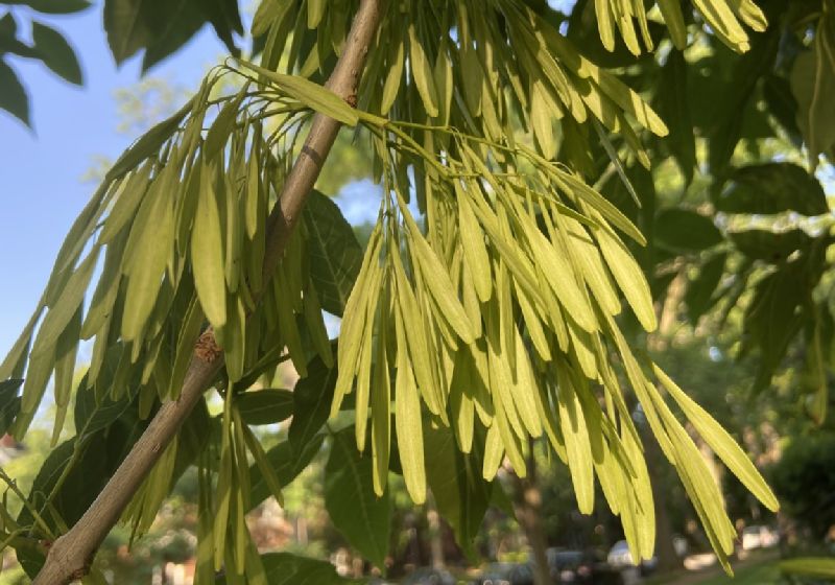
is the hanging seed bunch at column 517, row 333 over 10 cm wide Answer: no
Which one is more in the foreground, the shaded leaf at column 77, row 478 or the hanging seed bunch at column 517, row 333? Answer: the hanging seed bunch
